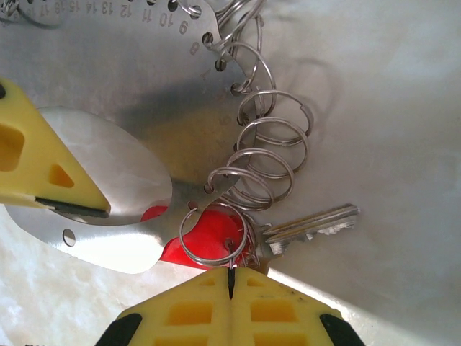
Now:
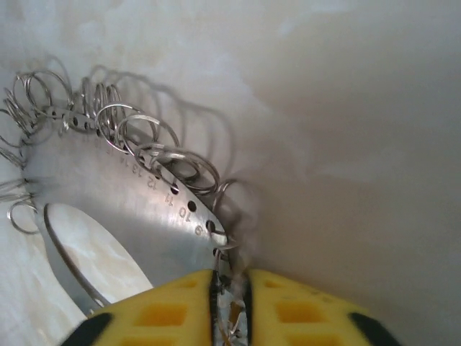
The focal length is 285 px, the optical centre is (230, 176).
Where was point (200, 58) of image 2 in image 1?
out of view
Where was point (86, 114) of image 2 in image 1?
out of view
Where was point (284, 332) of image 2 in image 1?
on the gripper
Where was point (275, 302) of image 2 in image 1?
on the gripper
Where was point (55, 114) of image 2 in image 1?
out of view
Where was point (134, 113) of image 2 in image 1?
out of view
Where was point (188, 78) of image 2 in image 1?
out of view
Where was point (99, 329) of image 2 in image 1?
on the gripper
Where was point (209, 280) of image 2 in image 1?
on the gripper
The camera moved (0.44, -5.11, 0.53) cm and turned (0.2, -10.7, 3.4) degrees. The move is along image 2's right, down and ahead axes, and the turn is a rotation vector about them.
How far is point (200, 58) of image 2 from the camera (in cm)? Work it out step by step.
Same point in image 1: out of view, so can't triangulate
Estimated depth ≈ 9.2 cm
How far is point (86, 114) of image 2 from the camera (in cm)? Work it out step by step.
Same point in image 1: out of view, so can't triangulate
Estimated depth ≈ 13.1 cm
